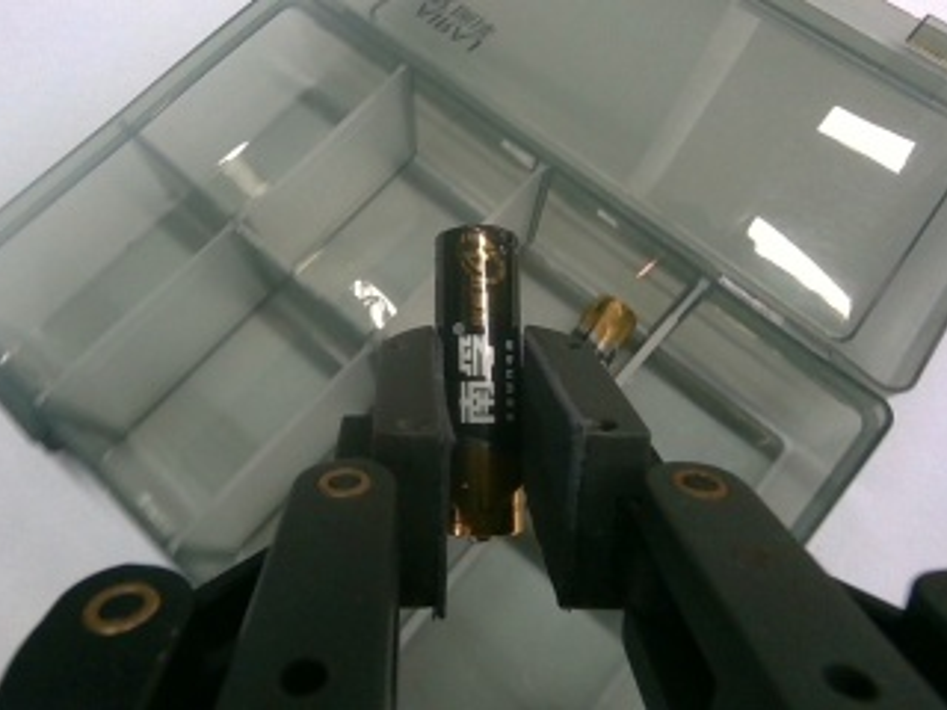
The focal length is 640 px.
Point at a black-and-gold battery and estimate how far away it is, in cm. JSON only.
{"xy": [477, 279], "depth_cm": 9.6}
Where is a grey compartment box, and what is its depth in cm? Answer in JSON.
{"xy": [750, 164], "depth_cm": 20.0}
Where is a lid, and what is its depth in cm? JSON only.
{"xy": [791, 125], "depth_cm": 20.4}
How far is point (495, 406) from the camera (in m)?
0.10
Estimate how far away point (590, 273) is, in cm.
19.1
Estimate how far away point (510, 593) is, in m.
0.17
